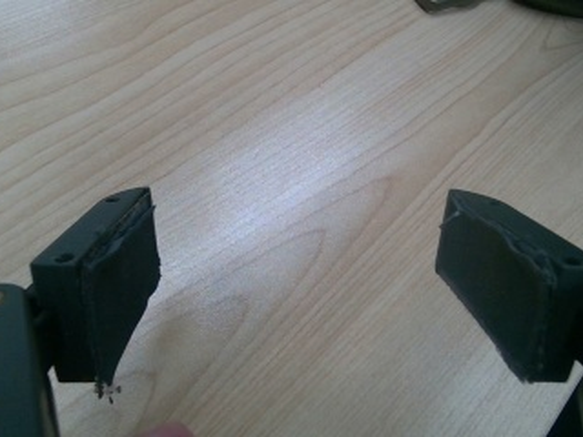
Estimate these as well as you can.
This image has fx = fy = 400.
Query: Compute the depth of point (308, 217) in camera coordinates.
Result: Around 0.154 meters.
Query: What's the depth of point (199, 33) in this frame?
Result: Around 0.184 meters.
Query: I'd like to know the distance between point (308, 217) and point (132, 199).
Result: Around 0.075 meters.
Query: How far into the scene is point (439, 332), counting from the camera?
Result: Around 0.146 meters.
